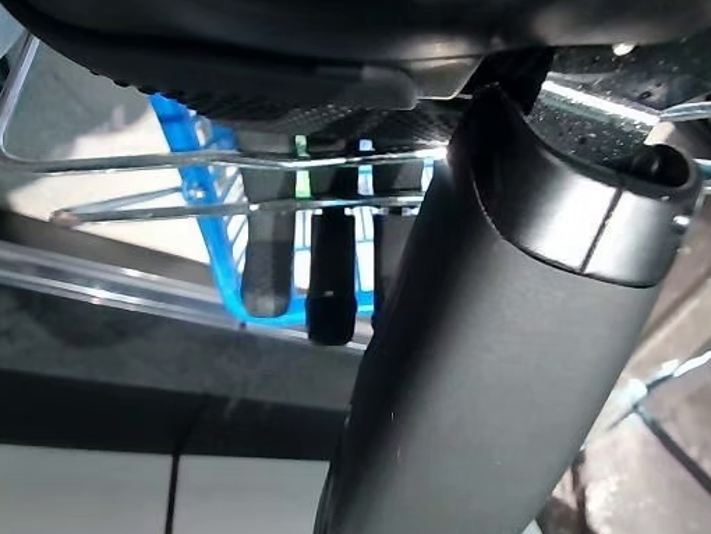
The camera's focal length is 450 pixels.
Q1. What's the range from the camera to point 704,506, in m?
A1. 0.805 meters

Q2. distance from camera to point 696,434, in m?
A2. 0.811 meters

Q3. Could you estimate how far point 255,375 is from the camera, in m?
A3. 0.623 meters

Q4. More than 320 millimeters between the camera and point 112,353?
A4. yes

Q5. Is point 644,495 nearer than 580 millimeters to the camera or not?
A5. no

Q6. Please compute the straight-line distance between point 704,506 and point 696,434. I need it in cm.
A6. 13.0 centimeters

